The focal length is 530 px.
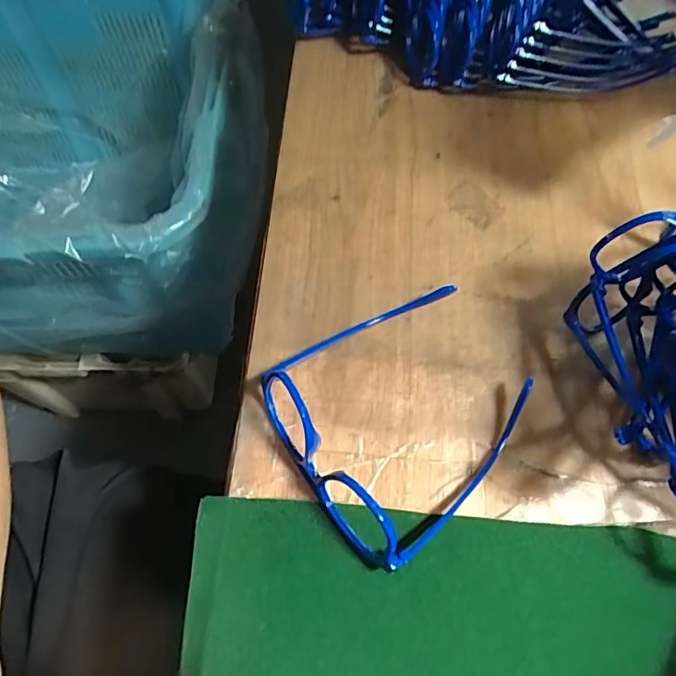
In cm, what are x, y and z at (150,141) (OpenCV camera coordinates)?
(-30.0, -31.3, 84.3)

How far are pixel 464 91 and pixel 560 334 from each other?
0.718 feet

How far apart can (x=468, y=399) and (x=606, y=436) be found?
0.261ft

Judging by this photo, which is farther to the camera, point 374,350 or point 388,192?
point 388,192

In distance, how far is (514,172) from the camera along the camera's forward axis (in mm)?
389

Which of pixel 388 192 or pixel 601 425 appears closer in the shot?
pixel 601 425

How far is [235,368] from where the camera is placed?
101.8cm

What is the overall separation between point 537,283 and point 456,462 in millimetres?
136

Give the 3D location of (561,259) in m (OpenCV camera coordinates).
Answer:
(0.152, -0.054, 0.359)

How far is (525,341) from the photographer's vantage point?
331 mm

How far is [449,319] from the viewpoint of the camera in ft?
1.109

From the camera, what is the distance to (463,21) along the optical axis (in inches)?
16.86

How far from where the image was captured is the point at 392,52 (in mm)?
459

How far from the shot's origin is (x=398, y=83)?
43.5 cm

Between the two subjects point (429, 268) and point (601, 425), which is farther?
point (429, 268)

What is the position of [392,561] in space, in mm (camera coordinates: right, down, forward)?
(27, 109, 257)

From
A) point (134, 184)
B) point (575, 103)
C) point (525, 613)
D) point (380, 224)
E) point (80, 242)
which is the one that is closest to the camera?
point (525, 613)

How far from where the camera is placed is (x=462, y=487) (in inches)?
11.43

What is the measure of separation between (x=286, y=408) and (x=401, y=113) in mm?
259

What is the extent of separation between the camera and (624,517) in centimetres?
28.4

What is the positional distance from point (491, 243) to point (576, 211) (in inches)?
2.65

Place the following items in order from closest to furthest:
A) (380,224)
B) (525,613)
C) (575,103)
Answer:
(525,613) → (380,224) → (575,103)

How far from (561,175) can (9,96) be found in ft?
2.887
